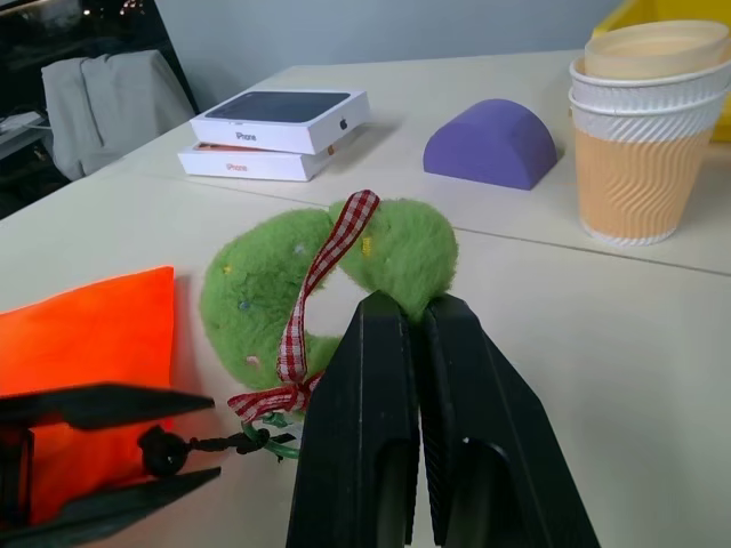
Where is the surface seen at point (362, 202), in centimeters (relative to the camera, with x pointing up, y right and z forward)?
(1.6, 0.1, 10.3)

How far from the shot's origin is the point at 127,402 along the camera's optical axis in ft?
0.581

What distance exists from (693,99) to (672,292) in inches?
3.81

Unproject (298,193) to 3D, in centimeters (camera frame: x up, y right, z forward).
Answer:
(7.3, -5.7, 42.2)

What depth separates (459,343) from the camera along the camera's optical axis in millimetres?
73

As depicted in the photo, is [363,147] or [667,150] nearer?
[667,150]

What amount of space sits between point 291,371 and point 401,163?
1.119 feet

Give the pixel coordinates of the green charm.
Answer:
(326,280)

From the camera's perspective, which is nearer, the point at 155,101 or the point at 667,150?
the point at 667,150

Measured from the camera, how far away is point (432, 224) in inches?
3.76

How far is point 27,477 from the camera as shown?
0.559 ft

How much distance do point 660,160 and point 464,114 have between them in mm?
166

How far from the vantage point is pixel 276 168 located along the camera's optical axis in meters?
0.451

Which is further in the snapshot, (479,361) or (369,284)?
(369,284)

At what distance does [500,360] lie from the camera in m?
0.070

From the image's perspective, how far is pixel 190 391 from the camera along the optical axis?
25.8cm

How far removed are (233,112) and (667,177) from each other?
1.356 ft

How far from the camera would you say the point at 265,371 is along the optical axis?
105mm
